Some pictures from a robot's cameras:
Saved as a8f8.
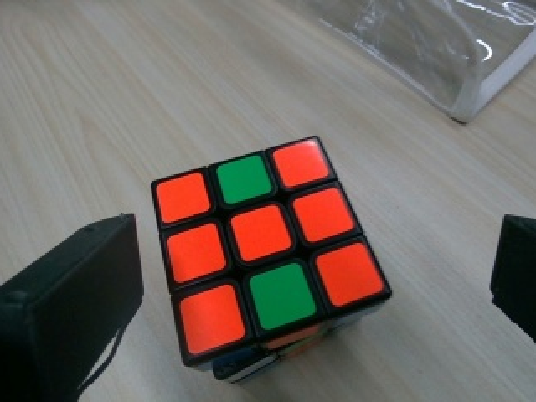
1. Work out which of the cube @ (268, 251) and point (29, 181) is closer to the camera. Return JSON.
{"estimate": "cube @ (268, 251)"}
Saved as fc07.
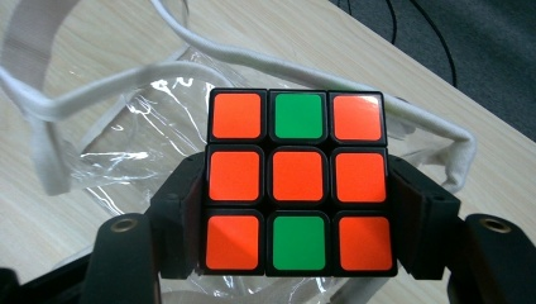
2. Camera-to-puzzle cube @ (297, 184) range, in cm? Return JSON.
{"estimate_cm": 8.1}
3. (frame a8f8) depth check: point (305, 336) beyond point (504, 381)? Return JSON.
{"estimate": false}
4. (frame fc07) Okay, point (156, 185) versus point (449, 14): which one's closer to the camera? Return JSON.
{"estimate": "point (156, 185)"}
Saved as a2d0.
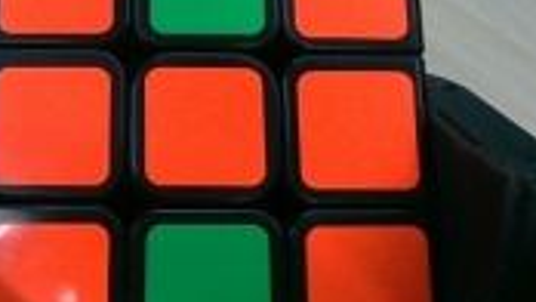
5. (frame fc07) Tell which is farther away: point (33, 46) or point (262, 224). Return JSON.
{"estimate": "point (33, 46)"}
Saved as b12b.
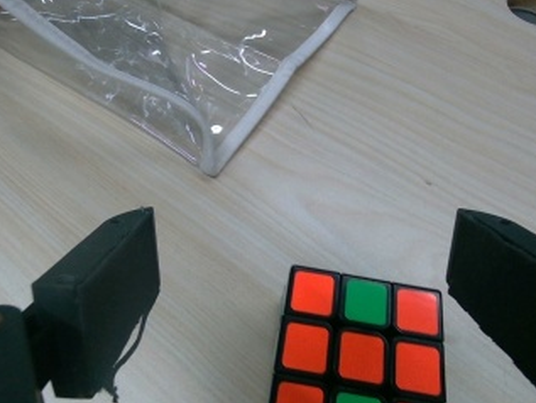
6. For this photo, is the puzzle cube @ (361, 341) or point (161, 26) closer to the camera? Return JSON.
{"estimate": "puzzle cube @ (361, 341)"}
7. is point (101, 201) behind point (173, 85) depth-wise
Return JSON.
{"estimate": false}
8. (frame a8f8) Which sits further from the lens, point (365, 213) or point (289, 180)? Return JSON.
{"estimate": "point (365, 213)"}
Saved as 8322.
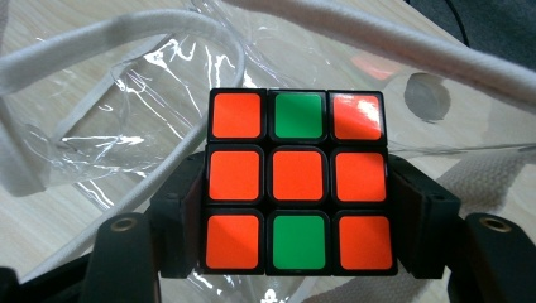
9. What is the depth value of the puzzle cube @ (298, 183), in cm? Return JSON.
{"estimate_cm": 8.1}
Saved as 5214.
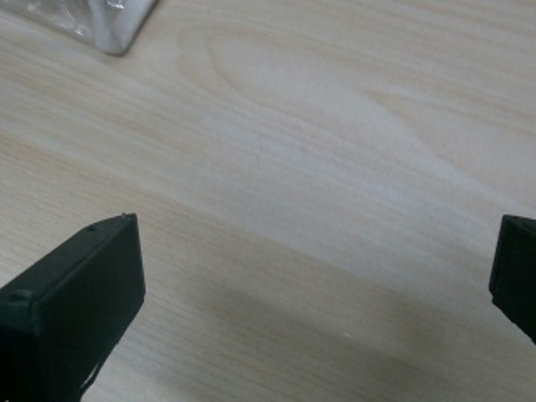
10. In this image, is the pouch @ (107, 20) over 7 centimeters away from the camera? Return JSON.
{"estimate": true}
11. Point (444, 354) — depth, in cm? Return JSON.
{"estimate_cm": 11.2}
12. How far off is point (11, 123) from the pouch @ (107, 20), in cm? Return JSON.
{"estimate_cm": 5.9}
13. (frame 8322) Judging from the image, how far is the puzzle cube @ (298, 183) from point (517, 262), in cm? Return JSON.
{"estimate_cm": 5.0}
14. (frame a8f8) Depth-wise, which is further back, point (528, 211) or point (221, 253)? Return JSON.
{"estimate": "point (528, 211)"}
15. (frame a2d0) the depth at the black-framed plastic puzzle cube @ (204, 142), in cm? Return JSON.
{"estimate_cm": 8.2}
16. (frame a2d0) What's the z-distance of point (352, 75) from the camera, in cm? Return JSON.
{"estimate_cm": 8.7}
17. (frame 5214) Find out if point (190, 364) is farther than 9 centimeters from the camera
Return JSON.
{"estimate": true}
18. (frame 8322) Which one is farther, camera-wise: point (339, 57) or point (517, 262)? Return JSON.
{"estimate": "point (339, 57)"}
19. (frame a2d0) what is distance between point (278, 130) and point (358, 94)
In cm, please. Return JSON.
{"estimate_cm": 1.1}
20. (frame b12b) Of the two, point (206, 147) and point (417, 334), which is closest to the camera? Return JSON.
{"estimate": "point (417, 334)"}
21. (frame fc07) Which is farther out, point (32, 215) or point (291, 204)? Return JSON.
{"estimate": "point (32, 215)"}
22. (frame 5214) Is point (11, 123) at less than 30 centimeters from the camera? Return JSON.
{"estimate": true}
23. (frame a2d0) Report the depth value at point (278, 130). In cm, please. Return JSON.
{"estimate_cm": 8.4}
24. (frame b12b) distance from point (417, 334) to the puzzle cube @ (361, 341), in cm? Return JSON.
{"estimate_cm": 2.0}
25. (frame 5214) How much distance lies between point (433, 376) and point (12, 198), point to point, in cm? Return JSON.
{"estimate_cm": 15.8}
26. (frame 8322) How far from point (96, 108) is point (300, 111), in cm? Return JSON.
{"estimate_cm": 22.2}
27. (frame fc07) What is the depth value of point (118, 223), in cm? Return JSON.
{"estimate_cm": 6.4}
